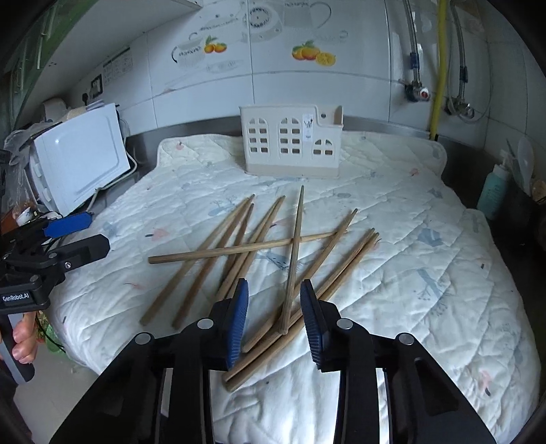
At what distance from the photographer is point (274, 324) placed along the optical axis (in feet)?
0.536

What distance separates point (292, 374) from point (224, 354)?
93 mm

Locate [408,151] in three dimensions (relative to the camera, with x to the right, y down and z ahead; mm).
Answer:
(320, -190, 391)

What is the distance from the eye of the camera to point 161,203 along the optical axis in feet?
1.144

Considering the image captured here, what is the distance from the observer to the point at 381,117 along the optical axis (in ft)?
1.297

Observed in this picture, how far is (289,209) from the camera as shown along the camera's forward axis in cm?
30.6

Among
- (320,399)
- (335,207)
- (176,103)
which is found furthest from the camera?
(176,103)

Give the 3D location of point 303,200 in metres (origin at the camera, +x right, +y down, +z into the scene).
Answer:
(0.049, -0.050, 0.323)

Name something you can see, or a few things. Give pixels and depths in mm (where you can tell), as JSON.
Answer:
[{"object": "cloth", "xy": [426, 273], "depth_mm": 187}, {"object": "chopsticks", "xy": [240, 248], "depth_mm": 230}, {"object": "holder", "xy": [290, 143], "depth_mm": 363}, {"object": "teal bottle", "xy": [493, 191]}, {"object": "white microwave", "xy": [75, 161]}]

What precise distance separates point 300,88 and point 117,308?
53.2 cm

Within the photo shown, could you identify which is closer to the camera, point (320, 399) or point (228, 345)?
point (228, 345)

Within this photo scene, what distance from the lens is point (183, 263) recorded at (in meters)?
0.228

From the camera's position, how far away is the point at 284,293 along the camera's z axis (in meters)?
0.192

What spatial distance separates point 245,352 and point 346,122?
48.3 cm

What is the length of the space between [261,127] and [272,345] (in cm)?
35.2

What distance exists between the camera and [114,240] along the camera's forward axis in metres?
0.267

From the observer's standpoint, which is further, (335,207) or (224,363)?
(335,207)

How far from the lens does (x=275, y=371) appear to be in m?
0.131
